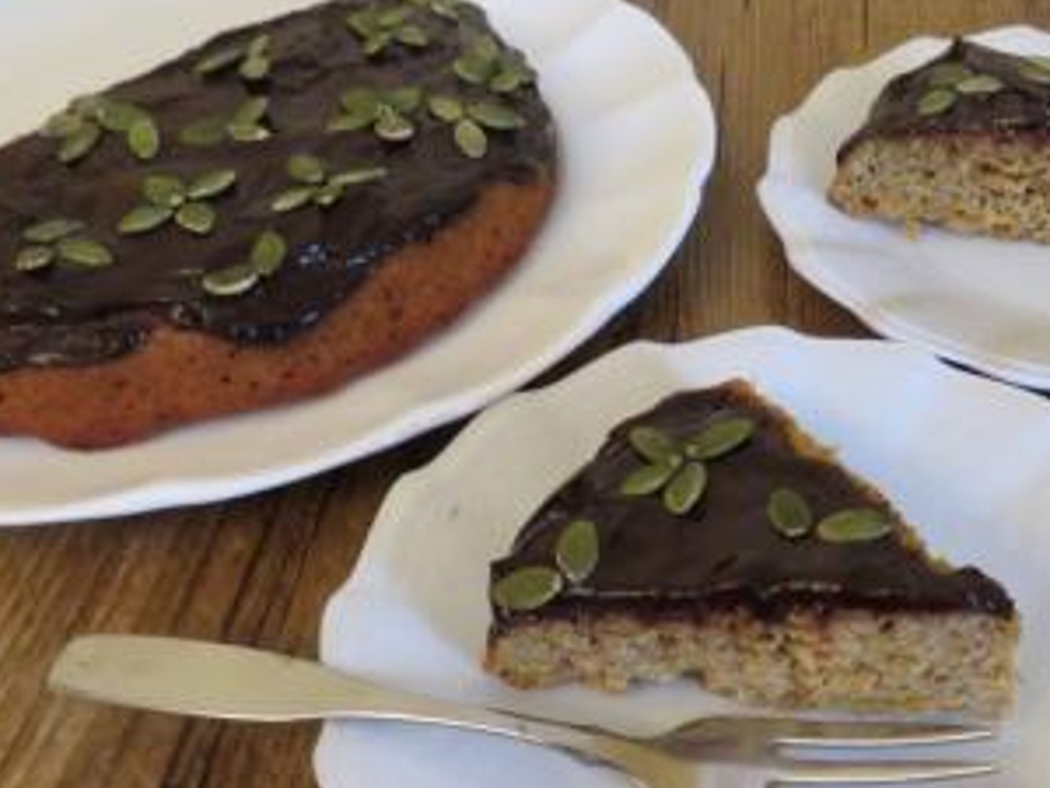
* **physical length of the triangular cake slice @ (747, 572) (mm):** 104
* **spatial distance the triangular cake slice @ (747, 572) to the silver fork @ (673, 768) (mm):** 43
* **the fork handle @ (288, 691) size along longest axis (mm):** 119
